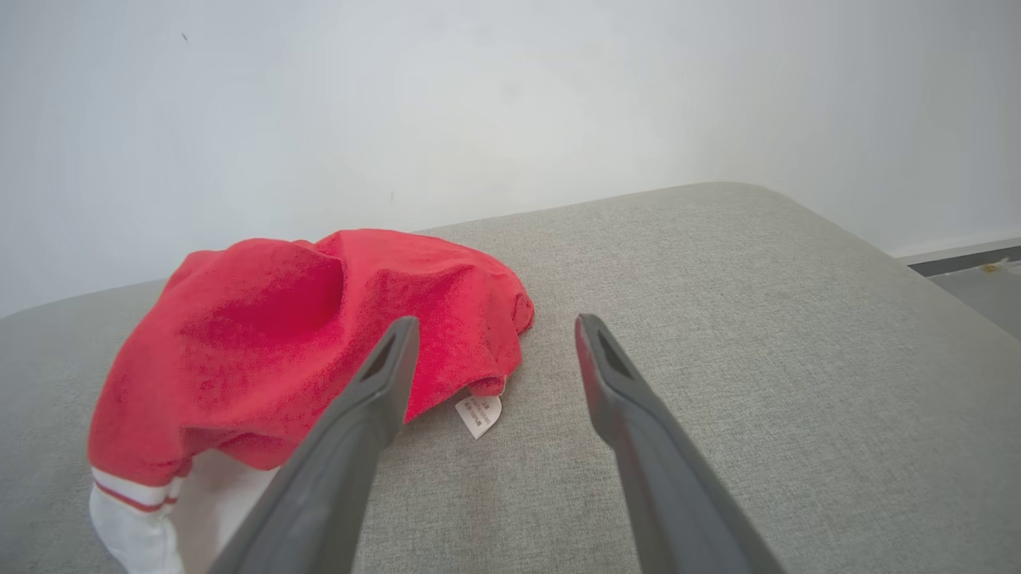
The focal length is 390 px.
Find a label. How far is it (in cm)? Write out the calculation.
Pixel: (480, 409)
Edge pixels: (465, 422), (499, 399)
Span in the image = sqrt((499 - 465)^2 + (422 - 399)^2) = 41 px
True span ≈ 2.3 cm
Distance = focal length * true span / span in the image = 390 * 2.3 / 41 = 21.9 cm
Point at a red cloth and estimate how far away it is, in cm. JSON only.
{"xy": [246, 349], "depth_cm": 18.2}
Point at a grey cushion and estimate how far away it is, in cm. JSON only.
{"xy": [834, 379], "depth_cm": 21.2}
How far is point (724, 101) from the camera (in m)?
0.538
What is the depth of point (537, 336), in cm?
26.2
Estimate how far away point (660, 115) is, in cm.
54.7
